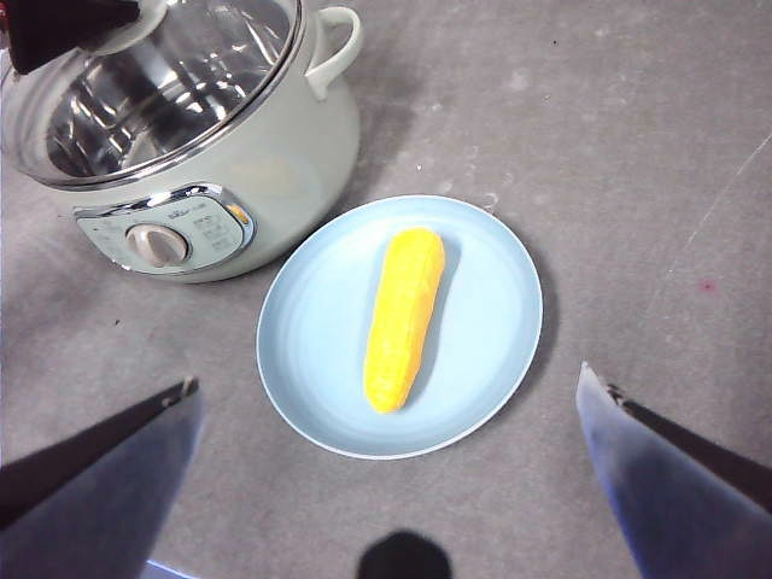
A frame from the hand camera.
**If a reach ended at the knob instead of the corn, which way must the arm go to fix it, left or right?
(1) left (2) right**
2

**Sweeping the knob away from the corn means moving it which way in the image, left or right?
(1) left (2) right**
1

